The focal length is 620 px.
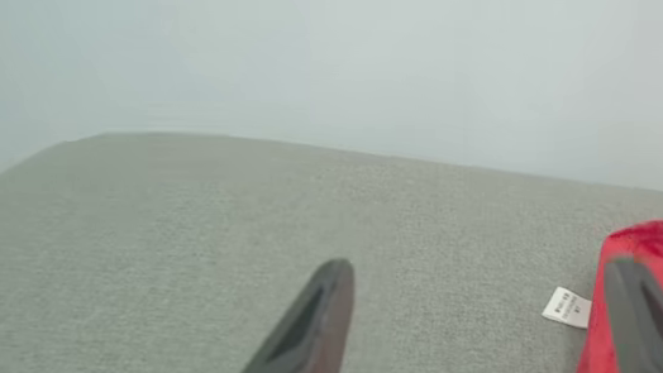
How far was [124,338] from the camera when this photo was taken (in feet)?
0.984

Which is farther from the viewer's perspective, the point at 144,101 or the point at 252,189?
the point at 144,101

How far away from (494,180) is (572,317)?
174 mm

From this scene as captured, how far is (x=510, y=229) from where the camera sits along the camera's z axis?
0.377 m

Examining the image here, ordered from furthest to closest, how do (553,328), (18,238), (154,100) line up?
(154,100), (18,238), (553,328)

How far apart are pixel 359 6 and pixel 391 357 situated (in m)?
0.420

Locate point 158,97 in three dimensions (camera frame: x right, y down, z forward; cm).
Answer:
(-17.2, -8.8, 69.9)

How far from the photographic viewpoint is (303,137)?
681 mm

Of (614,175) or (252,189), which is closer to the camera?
(252,189)

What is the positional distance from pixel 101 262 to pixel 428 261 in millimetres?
175

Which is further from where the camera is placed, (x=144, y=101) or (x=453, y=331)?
(x=144, y=101)

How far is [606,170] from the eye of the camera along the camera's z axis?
618mm

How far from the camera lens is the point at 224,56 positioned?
2.181 feet

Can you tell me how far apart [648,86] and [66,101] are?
1.967ft

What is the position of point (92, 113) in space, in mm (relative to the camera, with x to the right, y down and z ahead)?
(-243, -74, 723)

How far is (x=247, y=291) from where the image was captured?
32.5 centimetres

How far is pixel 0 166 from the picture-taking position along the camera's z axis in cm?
77.2

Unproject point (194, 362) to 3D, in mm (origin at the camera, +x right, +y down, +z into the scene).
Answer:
(-59, 78, 282)

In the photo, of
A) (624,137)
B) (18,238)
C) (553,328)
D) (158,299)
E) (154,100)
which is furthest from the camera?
(154,100)

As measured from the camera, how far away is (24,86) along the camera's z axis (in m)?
0.727

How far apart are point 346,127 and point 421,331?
0.399 m

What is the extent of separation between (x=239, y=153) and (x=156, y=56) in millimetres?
234

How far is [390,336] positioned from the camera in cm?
28.8
